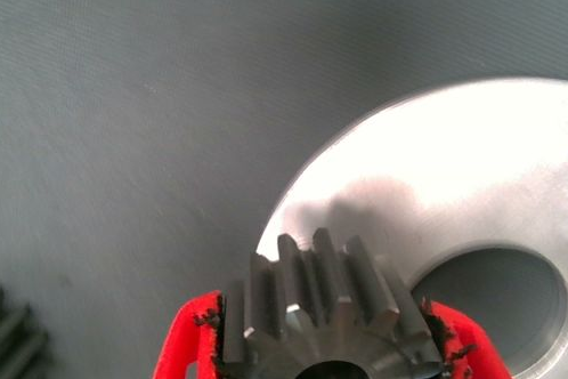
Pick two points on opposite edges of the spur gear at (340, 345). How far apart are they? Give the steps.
True size ≈ 3.8 cm
Edges: (224, 342), (437, 349)
Apparent size = √((437 − 224)² + (349 − 342)²) = 213 px
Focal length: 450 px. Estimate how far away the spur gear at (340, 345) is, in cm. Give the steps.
Distance from the camera = focal length × true size / apparent size = 450 × 3.8 / 213 = 8.0 cm
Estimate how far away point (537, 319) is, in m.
0.134
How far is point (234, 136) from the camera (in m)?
0.120
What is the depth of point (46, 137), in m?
0.121
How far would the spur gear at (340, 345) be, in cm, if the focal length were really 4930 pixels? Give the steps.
Distance from the camera = focal length × true size / apparent size = 4930 × 3.8 / 213 = 88.0 cm
